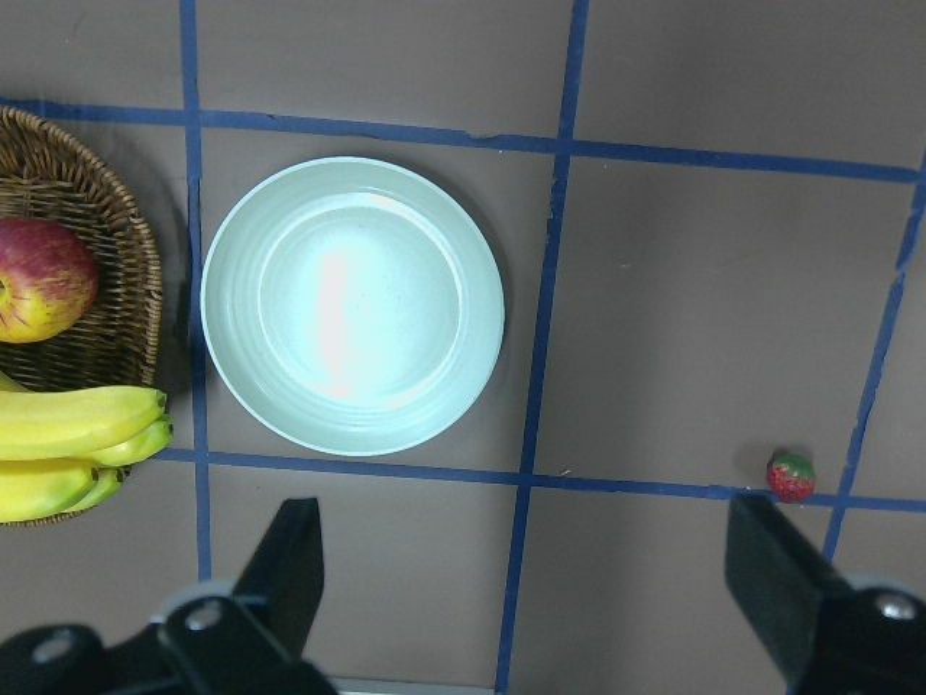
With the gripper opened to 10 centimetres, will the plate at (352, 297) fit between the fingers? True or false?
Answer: False
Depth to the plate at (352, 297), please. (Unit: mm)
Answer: 455 millimetres
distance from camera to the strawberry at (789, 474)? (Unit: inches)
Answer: 18.7 inches
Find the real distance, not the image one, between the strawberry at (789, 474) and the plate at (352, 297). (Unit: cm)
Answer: 32.7 centimetres
